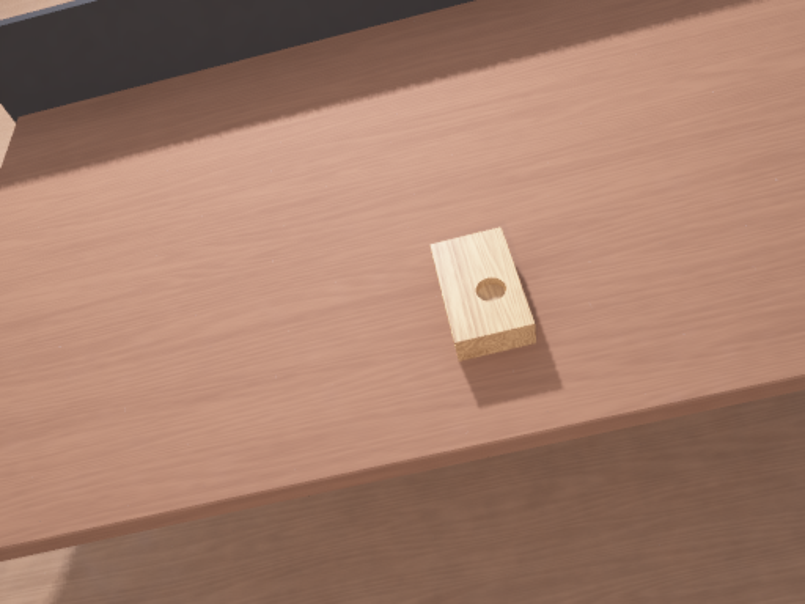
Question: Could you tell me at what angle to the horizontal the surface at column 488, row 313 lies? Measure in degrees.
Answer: 0

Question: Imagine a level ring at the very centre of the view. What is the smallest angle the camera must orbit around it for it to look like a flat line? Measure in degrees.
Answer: 51

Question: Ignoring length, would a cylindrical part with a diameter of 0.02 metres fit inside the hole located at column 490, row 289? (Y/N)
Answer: Y

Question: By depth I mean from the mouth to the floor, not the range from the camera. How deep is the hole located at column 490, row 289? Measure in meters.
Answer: 0.01

